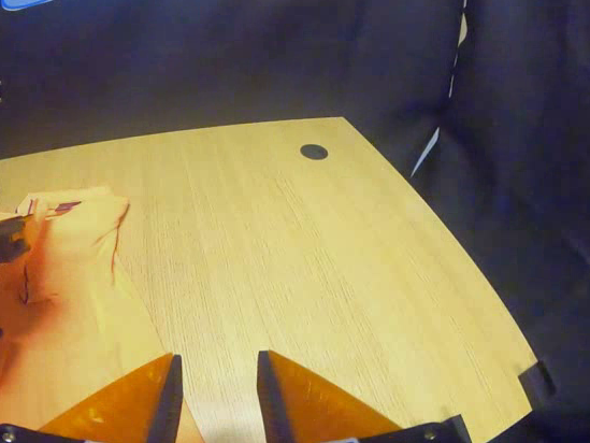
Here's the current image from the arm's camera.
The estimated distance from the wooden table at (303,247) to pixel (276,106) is 415 millimeters.
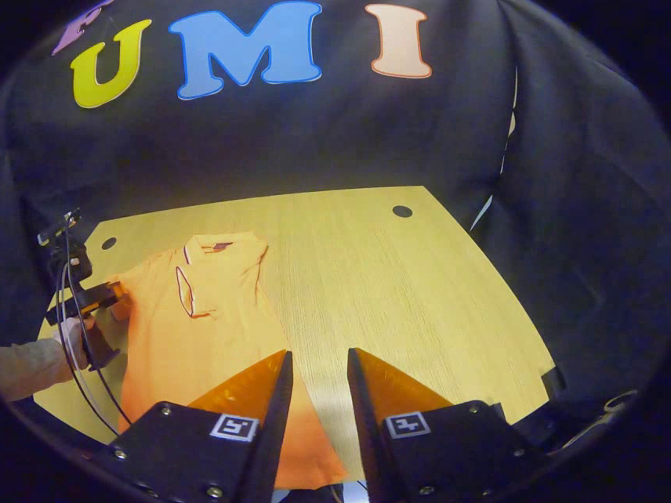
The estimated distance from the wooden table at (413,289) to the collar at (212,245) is 433 millimeters.
